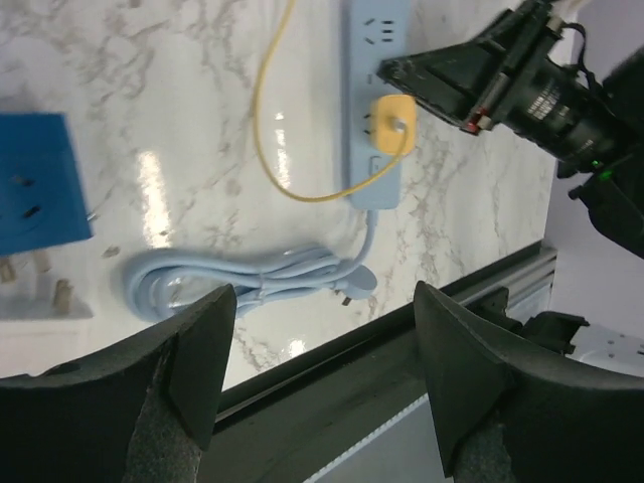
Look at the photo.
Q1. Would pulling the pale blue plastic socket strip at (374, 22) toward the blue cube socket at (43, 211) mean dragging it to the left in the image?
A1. yes

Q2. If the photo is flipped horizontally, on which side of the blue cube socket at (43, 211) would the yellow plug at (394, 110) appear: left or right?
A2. left

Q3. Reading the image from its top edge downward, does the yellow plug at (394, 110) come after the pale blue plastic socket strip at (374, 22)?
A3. yes

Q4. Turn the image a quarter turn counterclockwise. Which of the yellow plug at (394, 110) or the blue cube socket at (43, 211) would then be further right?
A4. the blue cube socket

